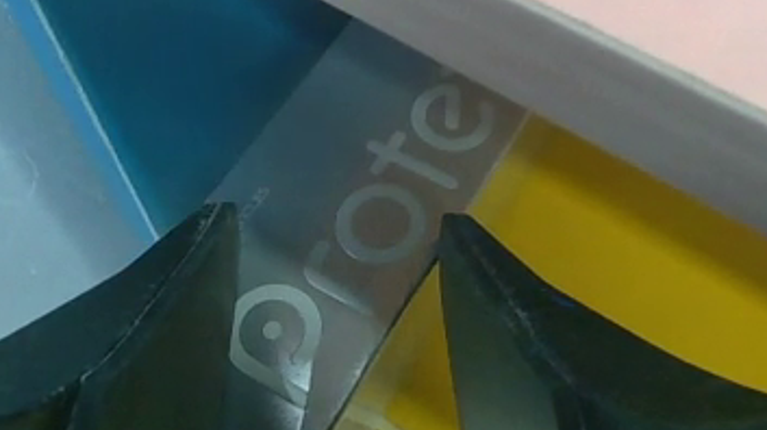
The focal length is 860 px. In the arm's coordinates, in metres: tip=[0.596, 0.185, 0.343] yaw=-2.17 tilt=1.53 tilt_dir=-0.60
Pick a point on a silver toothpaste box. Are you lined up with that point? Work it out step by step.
Silver toothpaste box: pixel (361, 229)
Where the gripper would land if it went straight down: (335, 230)
Gap right in the picture ~ 0.004 m
Gap up in the picture ~ -0.001 m
Picture right, in the arm's axes = (cos(yaw), sin(yaw)) = (cos(-2.17), sin(-2.17)) = (-0.564, -0.826)
Picture up, in the arm's axes = (-sin(yaw), cos(yaw)) = (0.826, -0.564)
Move = gap right * picture right + gap up * picture up = 0.004 * (-0.564, -0.826) + (-0.001) * (0.826, -0.564) = (-0.003, -0.003) m
Goal = tip + move = (0.596, 0.185) + (-0.003, -0.003) = (0.593, 0.182) m
Length of the move = sqrt((-0.003)**2 + (-0.003)**2) = 0.004 m
Lined up (within 0.02 m)? 0.004 < 0.02, so yes
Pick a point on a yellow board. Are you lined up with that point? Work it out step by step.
Yellow board: pixel (687, 294)
Where the gripper would land if it went straight down: (335, 230)
Gap right in the picture ~ 0.073 m
Gap up in the picture ~ 0.005 m, after correcting for the viewing angle (in raw pixels, the point is below the landing spot)
Picture right, in the arm's axes = (cos(yaw), sin(yaw)) = (cos(-2.17), sin(-2.17)) = (-0.564, -0.826)
Picture up, in the arm's axes = (-sin(yaw), cos(yaw)) = (0.826, -0.564)
Move = gap right * picture right + gap up * picture up = 0.073 * (-0.564, -0.826) + 0.005 * (0.826, -0.564) = (-0.037, -0.063) m
Goal = tip + move = (0.596, 0.185) + (-0.037, -0.063) = (0.559, 0.122) m
Length of the move = sqrt((-0.037)**2 + (-0.063)**2) = 0.073 m
Lined up (within 0.02 m)? 0.073 >= 0.02, so no
